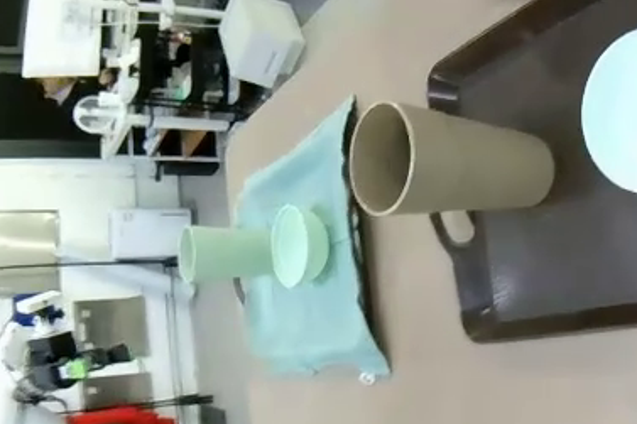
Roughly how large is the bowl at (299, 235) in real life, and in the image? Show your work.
Physical size ≈ 10.1 cm
Edges: (299, 208), (299, 284)
Size in pixels = 284 − 208 = 76 px
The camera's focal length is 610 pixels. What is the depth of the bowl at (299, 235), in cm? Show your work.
Depth = focal length × physical size ÷ size in pixels = 610 × 10.1 ÷ 76 = 81.1 cm
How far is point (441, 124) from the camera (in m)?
0.44
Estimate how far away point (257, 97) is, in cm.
318.4
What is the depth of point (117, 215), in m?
3.99
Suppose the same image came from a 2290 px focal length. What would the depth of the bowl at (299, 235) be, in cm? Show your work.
Depth = focal length × physical size ÷ size in pixels = 2290 × 10.1 ÷ 76 = 304.3 cm
